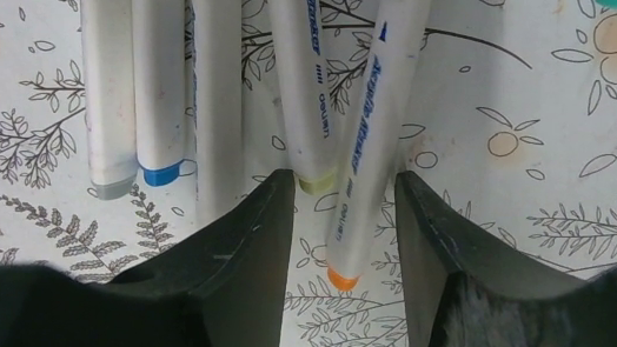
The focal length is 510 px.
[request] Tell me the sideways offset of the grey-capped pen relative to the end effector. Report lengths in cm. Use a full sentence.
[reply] In the left-right direction, the grey-capped pen is displaced from the claw by 0.9cm to the right.
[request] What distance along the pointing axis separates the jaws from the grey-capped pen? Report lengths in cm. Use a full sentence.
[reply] The forward offset of the grey-capped pen from the gripper's fingertips along the approach axis is 0.9cm.
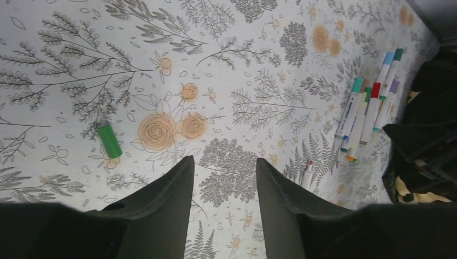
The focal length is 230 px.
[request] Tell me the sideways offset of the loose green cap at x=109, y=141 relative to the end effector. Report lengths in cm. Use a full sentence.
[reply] In the left-right direction, the loose green cap at x=109, y=141 is displaced from the claw by 10.9cm to the left.
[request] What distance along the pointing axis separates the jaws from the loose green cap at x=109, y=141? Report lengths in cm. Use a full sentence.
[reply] The forward offset of the loose green cap at x=109, y=141 from the gripper's fingertips along the approach axis is 4.9cm.
